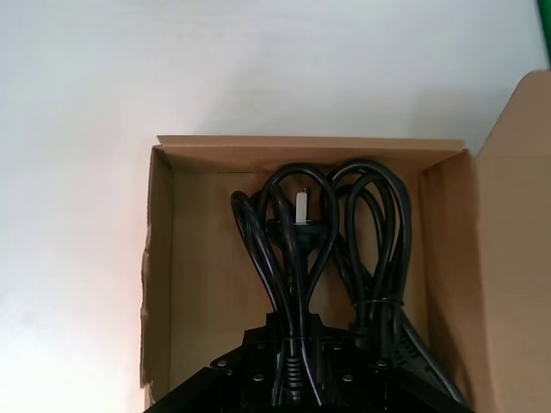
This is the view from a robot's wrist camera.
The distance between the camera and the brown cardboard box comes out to 181 mm.
